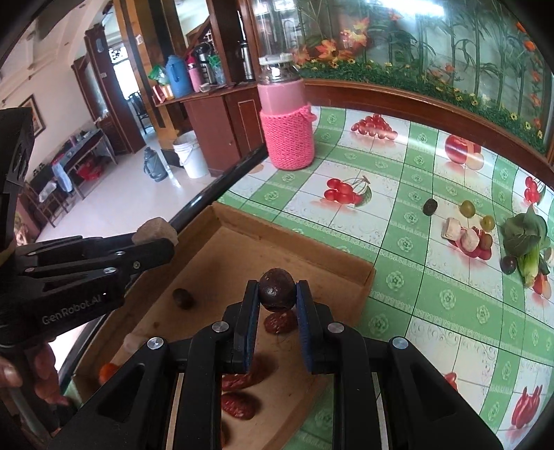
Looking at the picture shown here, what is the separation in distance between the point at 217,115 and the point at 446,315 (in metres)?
1.431

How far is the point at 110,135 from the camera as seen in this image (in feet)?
8.688

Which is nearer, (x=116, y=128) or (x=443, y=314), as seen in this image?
(x=443, y=314)

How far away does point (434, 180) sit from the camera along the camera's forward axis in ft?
0.931

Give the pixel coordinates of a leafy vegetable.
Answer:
(523, 235)

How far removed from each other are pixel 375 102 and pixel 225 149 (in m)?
1.028

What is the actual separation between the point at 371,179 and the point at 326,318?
0.895 ft

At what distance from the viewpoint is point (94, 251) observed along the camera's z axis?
0.113m

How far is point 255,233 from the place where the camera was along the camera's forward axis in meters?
0.241

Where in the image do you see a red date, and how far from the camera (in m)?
[281,323], 0.166 m

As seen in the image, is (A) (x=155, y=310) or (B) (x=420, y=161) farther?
(B) (x=420, y=161)

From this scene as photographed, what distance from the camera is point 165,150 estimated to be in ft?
6.538

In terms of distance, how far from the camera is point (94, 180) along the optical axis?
2.537 meters

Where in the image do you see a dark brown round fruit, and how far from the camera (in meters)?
(277, 288), 0.108 meters

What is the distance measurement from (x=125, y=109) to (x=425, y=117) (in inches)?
148.54

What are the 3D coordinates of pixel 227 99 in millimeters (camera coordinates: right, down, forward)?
(-294, -757, 1107)

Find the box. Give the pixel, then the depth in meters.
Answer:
[294,237], 0.205 meters

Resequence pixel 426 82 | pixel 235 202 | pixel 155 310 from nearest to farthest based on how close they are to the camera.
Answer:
pixel 155 310 < pixel 235 202 < pixel 426 82

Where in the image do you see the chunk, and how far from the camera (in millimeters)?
(155,228), 143 millimeters

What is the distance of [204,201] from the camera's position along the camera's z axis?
312mm

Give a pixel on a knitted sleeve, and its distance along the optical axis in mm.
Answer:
(287,138), 295 mm

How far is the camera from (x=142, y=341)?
176 millimetres

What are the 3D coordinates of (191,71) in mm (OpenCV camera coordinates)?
(-572, -1052, 1092)
